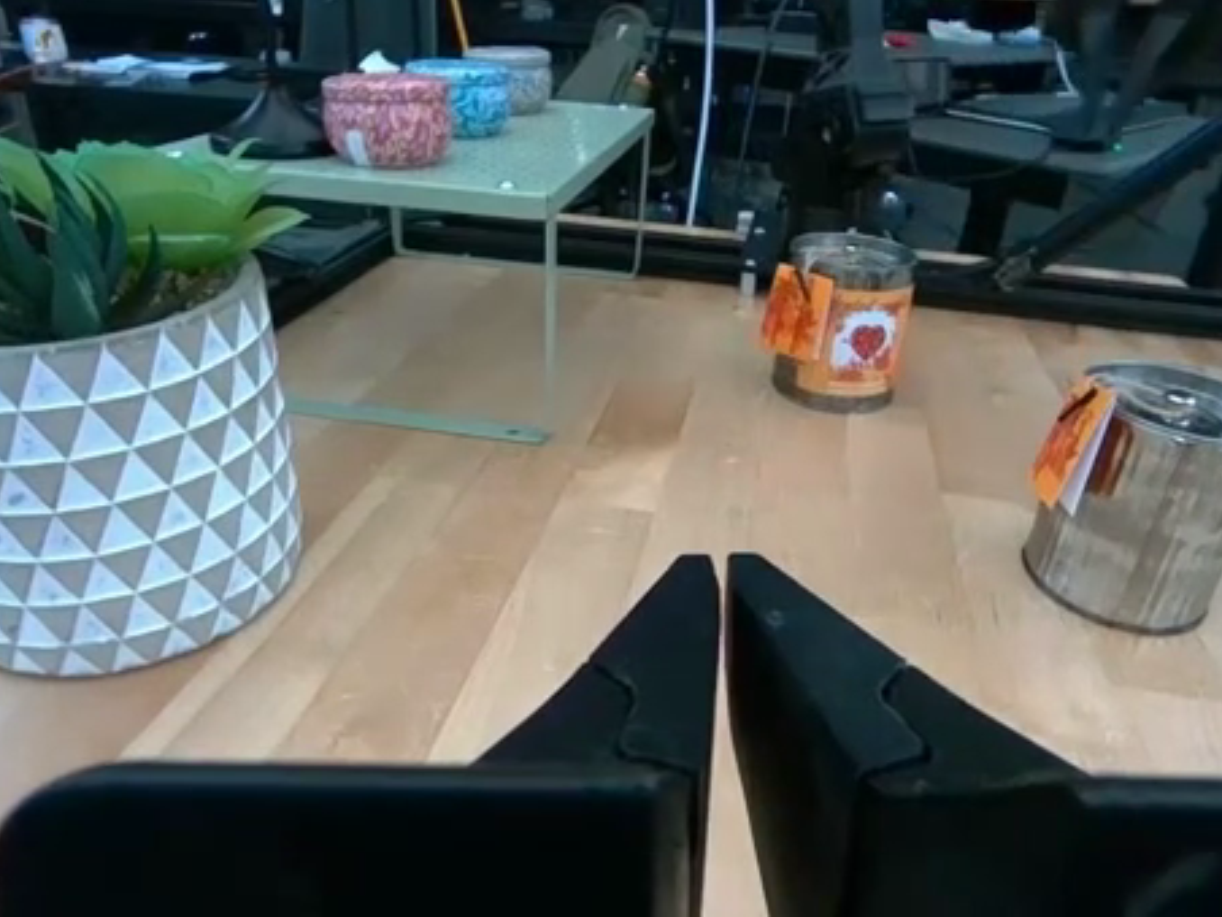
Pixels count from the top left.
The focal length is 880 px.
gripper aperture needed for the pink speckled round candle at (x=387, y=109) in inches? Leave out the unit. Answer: 1.7
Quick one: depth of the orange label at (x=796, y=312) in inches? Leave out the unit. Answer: 20.0
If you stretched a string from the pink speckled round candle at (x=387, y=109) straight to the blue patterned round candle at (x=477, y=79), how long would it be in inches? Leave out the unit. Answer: 4.5
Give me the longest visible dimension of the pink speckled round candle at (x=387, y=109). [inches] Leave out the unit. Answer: 2.5
